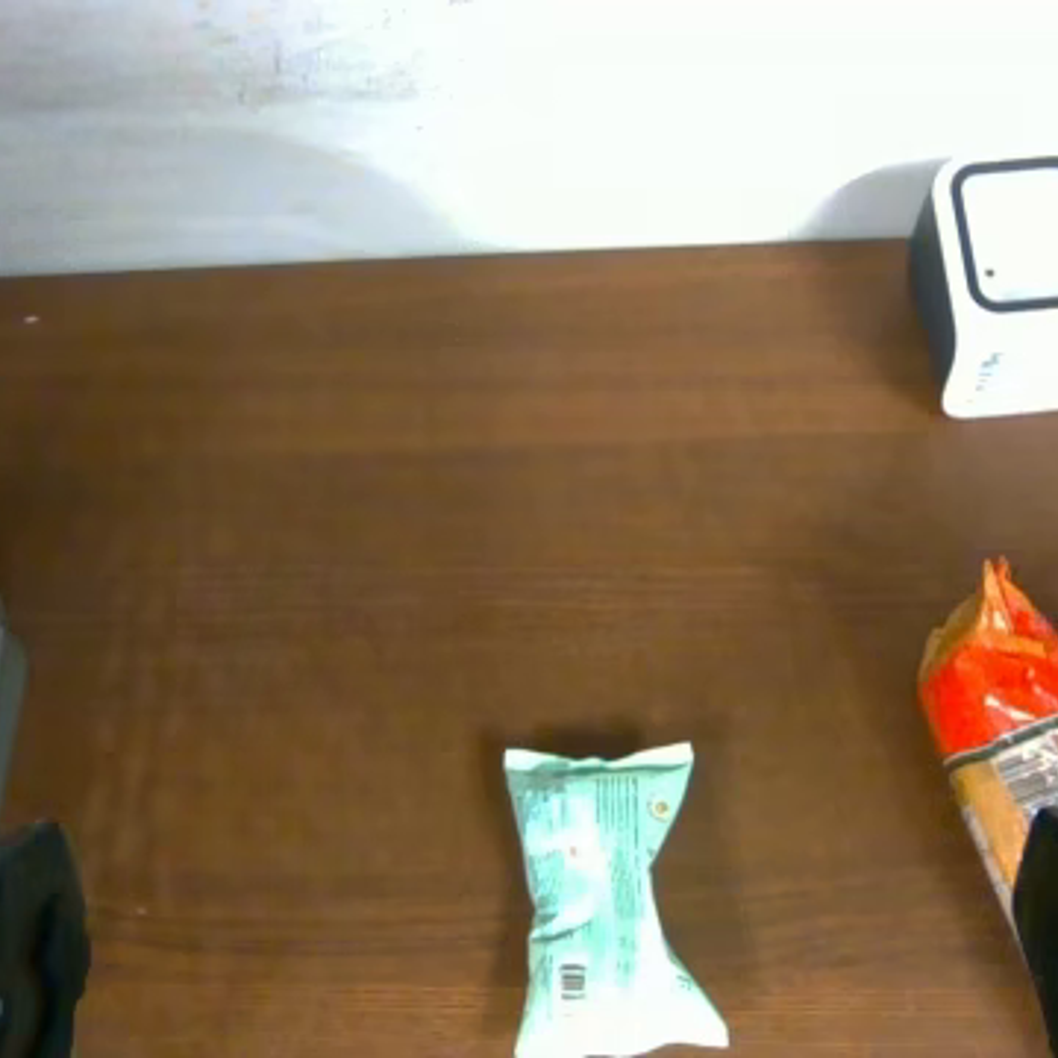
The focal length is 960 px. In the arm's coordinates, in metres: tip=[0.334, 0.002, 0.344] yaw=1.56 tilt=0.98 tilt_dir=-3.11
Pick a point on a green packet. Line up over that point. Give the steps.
Green packet: pixel (615, 997)
Spot straight below the gripper: (599, 1033)
Offset right in the picture: about 0.008 m
Offset up in the picture: about 0.011 m
Picture right, in the arm's axes = (cos(yaw), sin(yaw)) = (cos(1.56), sin(1.56)) = (0.011, 1.000)
Picture up, in the arm's axes = (-sin(yaw), cos(yaw)) = (-1.000, 0.011)
Move = offset right * picture right + offset up * picture up = 0.008 * (0.011, 1.000) + 0.011 * (-1.000, 0.011) = (-0.011, 0.008) m
Target = tip + move = (0.334, 0.002) + (-0.011, 0.008) = (0.323, 0.010) m
Distance to move = sqrt((-0.011)^2 + 0.008^2) = 0.014 m
Lined up to begin with (within 0.02 m)? 0.014 < 0.02, so yes
